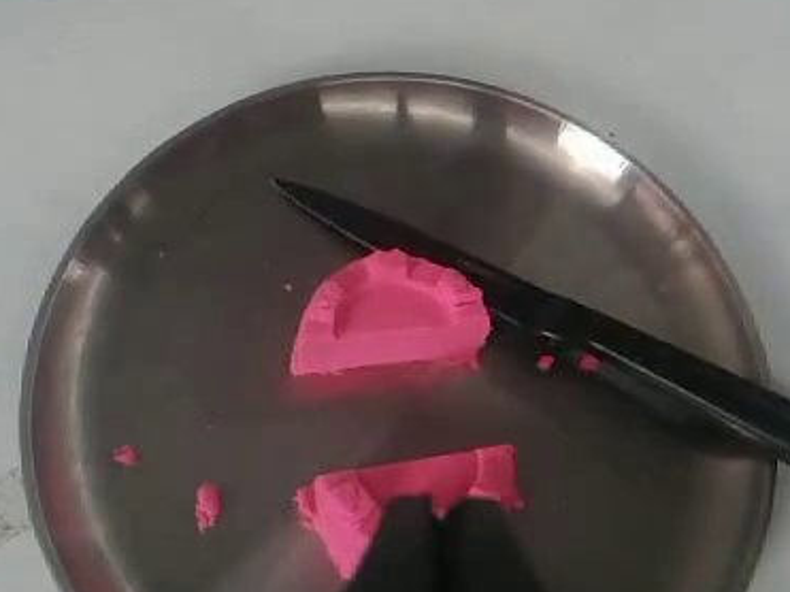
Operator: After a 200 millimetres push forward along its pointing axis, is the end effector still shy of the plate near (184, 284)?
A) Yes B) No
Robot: A
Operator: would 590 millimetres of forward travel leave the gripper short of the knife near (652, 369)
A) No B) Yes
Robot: A
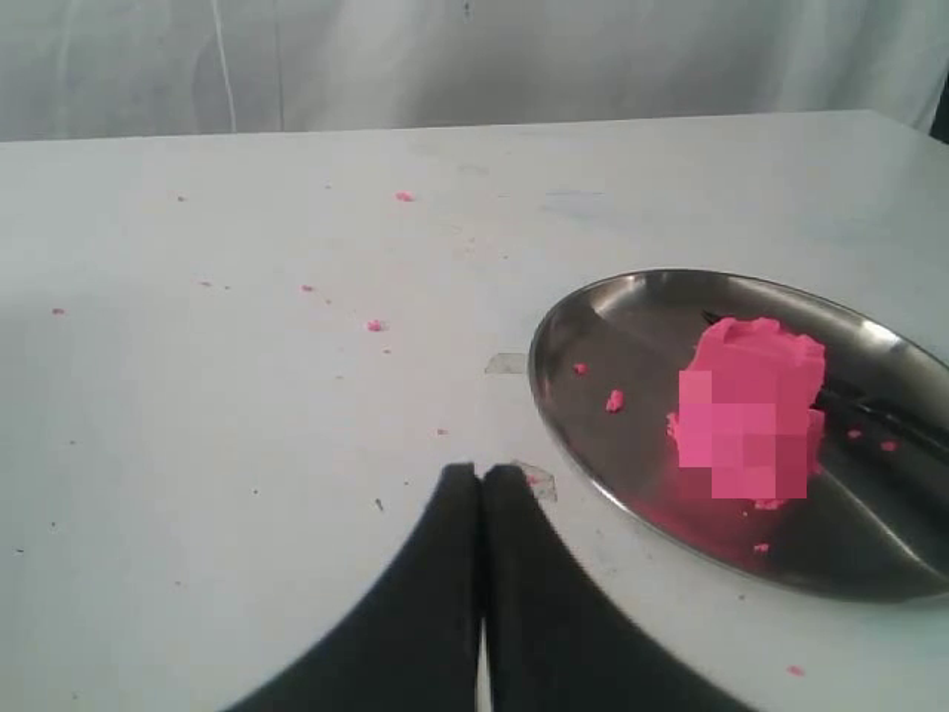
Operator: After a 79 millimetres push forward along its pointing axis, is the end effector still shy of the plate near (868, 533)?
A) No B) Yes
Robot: B
